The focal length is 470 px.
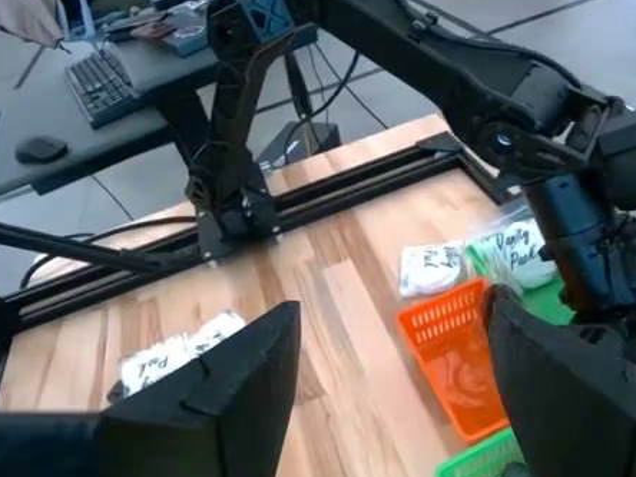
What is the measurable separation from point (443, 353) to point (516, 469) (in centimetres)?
14.6

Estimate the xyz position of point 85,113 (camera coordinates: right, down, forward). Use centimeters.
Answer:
(-51.1, -27.5, 105.9)

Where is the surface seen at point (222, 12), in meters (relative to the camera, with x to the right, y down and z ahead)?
(-0.080, -0.192, 0.399)

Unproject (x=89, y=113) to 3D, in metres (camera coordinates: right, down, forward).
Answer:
(-0.488, -0.267, 1.029)

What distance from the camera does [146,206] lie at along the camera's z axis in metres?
2.29

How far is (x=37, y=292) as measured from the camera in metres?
0.73

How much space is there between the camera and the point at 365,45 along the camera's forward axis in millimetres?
355

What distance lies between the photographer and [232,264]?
0.70 m

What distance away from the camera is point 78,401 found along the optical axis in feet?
1.92

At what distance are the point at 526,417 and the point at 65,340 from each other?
71.2cm

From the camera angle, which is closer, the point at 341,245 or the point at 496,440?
the point at 496,440

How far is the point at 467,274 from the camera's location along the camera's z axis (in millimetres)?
559

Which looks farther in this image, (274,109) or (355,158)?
(274,109)

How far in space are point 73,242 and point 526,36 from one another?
3.06 meters

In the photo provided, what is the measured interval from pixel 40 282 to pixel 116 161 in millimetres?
332

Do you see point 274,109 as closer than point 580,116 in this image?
No

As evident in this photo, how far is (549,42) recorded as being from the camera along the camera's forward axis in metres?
2.75

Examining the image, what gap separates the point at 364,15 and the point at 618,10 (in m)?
3.42

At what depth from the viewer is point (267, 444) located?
0.268ft

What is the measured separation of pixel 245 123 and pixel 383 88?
2.40 m

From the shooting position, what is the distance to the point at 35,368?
2.110 ft

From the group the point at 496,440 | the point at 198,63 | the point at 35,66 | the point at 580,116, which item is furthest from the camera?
the point at 35,66

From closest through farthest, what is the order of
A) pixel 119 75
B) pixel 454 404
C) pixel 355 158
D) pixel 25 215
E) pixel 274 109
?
pixel 454 404 < pixel 355 158 < pixel 119 75 < pixel 25 215 < pixel 274 109
